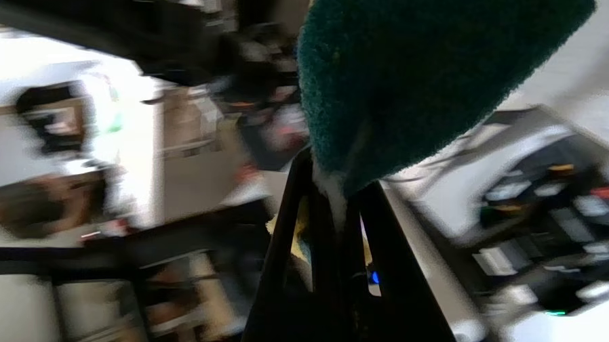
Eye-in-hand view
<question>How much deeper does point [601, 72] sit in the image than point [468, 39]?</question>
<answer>7.3 inches, approximately.</answer>
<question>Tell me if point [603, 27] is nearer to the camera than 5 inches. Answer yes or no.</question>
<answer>No.</answer>
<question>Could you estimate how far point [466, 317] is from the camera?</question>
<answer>It's roughly 17.5 inches from the lens.</answer>
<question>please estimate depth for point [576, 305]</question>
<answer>I'd say 39.9 inches.</answer>
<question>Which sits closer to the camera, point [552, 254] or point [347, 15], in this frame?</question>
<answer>Point [347, 15] is in front.</answer>
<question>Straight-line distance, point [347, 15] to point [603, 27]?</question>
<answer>10.1 inches</answer>
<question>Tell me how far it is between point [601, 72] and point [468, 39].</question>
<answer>Estimated: 9.4 inches.</answer>
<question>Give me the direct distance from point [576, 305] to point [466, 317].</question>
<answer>Roughly 29.5 inches.</answer>
